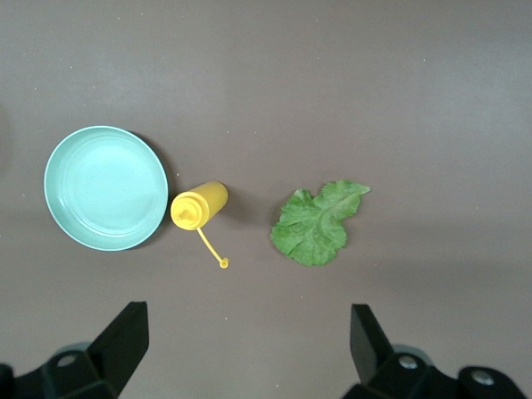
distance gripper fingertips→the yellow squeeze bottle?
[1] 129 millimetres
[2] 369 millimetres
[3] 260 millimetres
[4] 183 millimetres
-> 3
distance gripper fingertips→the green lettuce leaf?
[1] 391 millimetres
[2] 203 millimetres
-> 1
